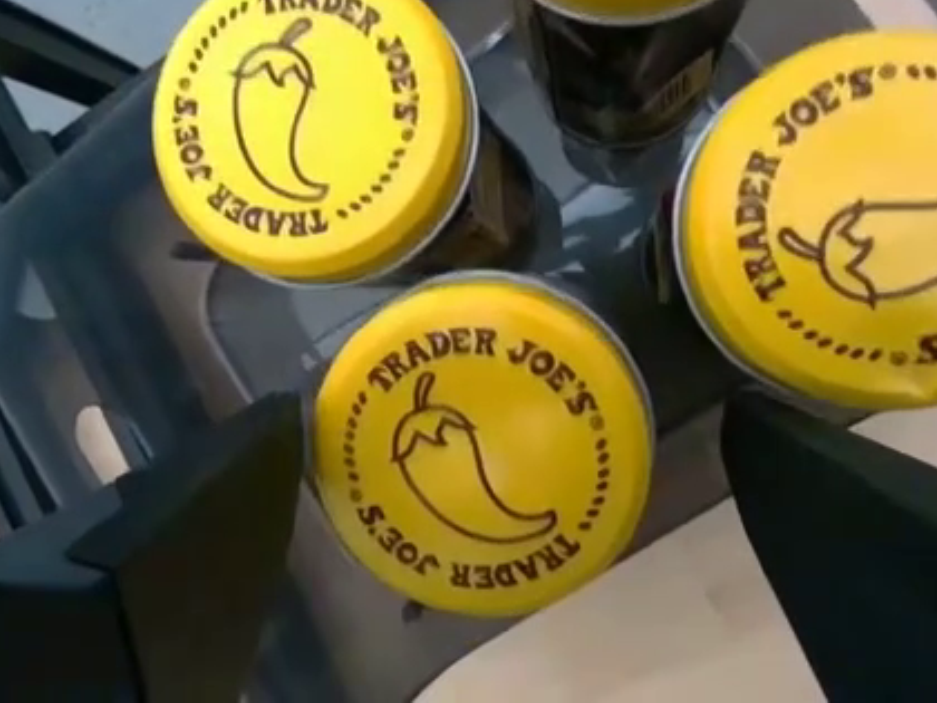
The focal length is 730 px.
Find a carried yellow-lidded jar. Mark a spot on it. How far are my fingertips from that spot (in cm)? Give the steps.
Where the fingertips would meet: pixel (510, 435), depth ≈ 11.0 cm
Carried yellow-lidded jar: pixel (485, 425), depth ≈ 9.4 cm
Forward = object depth - fingertip depth = 9.4 - 11.0 = -1.6 cm
Right of the fingertips ≈ -0.5 cm
Down from the fingertips ≈ -0.4 cm
Straight-line distance = √(forward² + right² + down²) = √((-1.6)² + (-0.5)² + (-0.4)²) = 1.7 cm
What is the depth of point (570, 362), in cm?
9.3
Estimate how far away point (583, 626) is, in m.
0.206
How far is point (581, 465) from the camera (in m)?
0.093
